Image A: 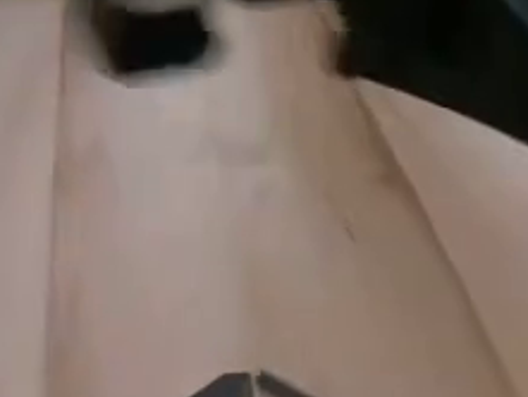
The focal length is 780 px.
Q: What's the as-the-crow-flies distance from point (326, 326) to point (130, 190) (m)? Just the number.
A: 0.107
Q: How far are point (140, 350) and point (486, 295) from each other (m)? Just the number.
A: 0.115
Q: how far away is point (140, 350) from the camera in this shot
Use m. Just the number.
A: 0.245
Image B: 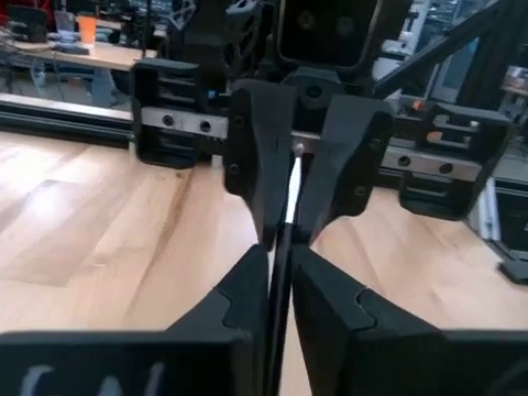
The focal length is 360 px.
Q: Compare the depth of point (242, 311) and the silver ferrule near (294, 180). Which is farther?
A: silver ferrule near (294, 180)
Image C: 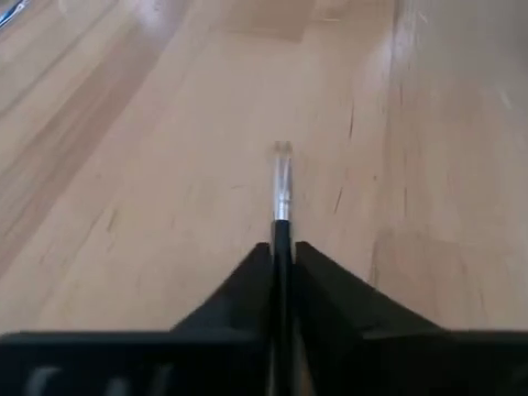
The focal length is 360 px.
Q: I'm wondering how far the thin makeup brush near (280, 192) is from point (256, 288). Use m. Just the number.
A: 0.048
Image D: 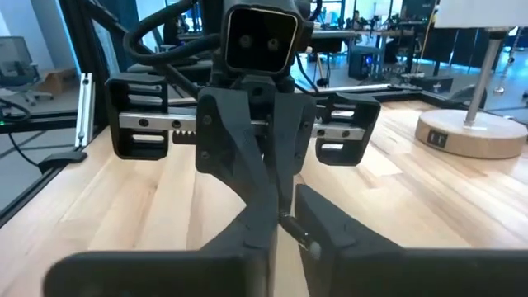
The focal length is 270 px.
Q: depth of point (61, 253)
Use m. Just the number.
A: 0.240
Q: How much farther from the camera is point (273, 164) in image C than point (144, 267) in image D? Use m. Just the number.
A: 0.090
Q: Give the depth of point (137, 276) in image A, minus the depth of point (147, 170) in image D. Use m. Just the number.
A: -0.101
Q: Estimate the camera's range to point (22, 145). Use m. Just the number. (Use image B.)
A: 0.424
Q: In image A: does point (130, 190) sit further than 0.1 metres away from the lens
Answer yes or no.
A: Yes
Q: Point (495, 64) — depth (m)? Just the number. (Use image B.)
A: 0.421
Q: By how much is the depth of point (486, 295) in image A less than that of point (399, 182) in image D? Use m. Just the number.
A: 0.075
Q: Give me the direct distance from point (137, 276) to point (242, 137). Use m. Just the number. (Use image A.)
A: 0.092
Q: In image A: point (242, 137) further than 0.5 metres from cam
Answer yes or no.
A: No
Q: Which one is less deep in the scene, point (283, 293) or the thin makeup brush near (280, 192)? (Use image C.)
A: point (283, 293)
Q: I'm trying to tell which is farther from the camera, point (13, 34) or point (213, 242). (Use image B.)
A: point (13, 34)
